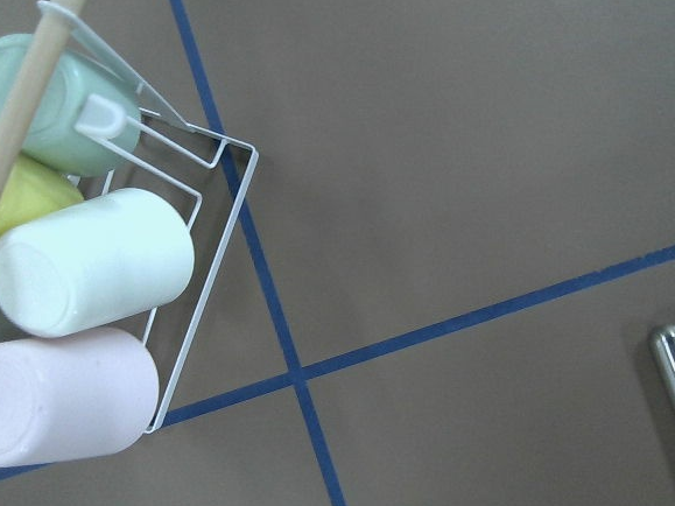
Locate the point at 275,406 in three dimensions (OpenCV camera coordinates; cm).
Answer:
(-4.6, 11.3, 40.1)

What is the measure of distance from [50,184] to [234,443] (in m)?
0.220

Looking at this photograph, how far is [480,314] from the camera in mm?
397

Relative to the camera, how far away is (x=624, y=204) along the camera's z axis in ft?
1.306

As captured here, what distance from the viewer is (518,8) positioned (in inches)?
16.53

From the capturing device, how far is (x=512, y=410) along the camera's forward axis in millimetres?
388

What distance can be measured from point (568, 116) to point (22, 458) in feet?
1.339

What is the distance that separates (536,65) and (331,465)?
337 mm

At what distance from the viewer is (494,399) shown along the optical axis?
390 millimetres

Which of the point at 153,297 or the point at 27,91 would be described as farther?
the point at 153,297

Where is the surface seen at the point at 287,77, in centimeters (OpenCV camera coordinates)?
(-4.0, -13.8, 42.8)

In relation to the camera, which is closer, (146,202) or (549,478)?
(146,202)

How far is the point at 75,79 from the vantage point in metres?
0.285

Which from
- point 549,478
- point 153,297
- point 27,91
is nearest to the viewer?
point 27,91

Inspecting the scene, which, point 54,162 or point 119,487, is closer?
point 54,162

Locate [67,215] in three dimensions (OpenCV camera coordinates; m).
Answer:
(-0.136, -0.019, 0.274)

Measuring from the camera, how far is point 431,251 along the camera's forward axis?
40.5cm

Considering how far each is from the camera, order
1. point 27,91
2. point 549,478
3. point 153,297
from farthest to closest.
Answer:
1. point 549,478
2. point 153,297
3. point 27,91

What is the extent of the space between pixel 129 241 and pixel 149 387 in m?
0.089

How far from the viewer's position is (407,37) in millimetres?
424

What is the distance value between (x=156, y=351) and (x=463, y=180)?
0.265 metres

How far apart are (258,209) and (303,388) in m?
0.140

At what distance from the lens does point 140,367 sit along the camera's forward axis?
313 mm
